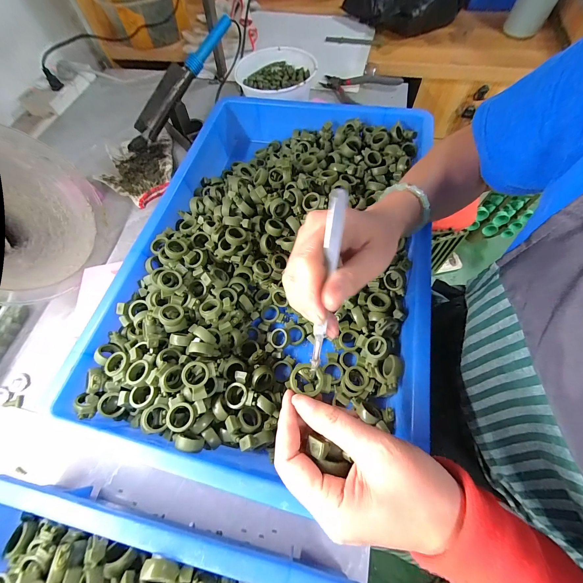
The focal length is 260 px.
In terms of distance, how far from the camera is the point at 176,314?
31.7 centimetres

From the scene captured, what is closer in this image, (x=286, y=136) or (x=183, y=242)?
(x=183, y=242)

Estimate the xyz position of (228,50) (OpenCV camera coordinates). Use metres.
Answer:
(-0.170, -0.653, 0.706)

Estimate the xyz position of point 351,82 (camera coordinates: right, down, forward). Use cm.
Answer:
(14.2, -49.4, 61.5)

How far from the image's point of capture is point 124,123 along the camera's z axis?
727 millimetres

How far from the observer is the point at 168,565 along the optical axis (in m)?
0.20

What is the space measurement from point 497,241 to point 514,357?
136.8 cm

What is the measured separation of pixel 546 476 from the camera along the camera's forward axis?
0.23 metres

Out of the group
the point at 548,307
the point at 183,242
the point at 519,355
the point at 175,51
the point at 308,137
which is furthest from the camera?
the point at 175,51

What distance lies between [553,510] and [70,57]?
1.33 meters

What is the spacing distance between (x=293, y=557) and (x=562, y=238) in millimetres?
363

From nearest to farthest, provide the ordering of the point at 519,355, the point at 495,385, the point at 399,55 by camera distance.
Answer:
1. the point at 519,355
2. the point at 495,385
3. the point at 399,55

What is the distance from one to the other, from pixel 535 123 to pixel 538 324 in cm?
17.5

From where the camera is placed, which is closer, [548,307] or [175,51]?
[548,307]

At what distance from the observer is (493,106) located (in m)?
0.27

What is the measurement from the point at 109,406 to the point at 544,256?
42.3 cm

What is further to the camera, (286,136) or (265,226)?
(286,136)

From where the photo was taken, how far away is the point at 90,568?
207 millimetres

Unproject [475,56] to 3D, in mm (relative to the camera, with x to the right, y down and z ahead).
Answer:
(442, -566, 627)

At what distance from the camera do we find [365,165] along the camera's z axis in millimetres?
407

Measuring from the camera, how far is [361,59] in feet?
2.33

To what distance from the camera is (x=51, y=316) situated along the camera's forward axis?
1.294 ft

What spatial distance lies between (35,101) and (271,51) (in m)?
0.58
